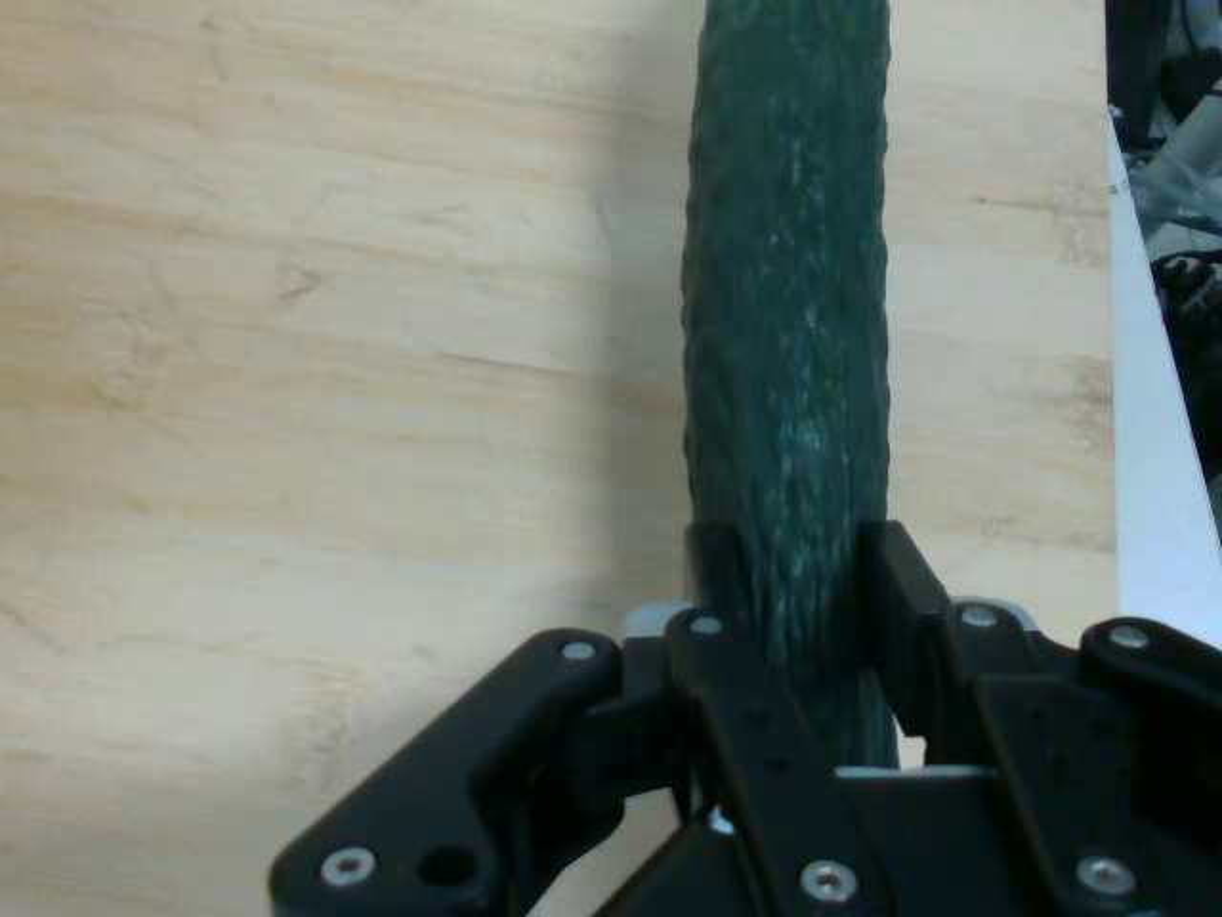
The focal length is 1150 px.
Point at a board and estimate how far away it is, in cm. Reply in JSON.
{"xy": [325, 383], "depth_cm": 26.2}
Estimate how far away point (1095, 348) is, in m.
0.28
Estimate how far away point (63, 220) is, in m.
0.27
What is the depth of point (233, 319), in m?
0.27
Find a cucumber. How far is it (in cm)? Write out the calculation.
Pixel: (787, 383)
Edge pixels: (684, 384), (887, 382)
Size in pixels = √((887 − 684)² + (384 − 382)²) = 203 px
Actual size ≈ 3.5 cm
Depth = focal length × actual size ÷ size in pixels = 1150 × 3.5 ÷ 203 = 19.8 cm
